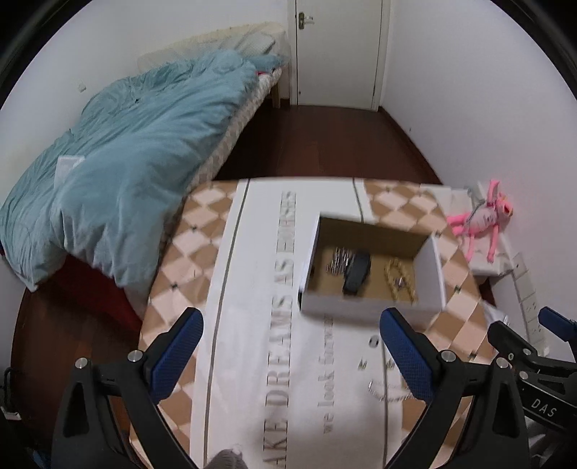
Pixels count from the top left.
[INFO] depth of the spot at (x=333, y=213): 40 cm
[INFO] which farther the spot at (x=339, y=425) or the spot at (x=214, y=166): The spot at (x=214, y=166)
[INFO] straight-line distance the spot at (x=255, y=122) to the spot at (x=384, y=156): 111 cm
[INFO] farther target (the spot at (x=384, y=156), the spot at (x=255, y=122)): The spot at (x=255, y=122)
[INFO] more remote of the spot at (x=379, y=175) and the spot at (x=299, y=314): The spot at (x=379, y=175)
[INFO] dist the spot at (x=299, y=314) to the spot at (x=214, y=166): 47 cm
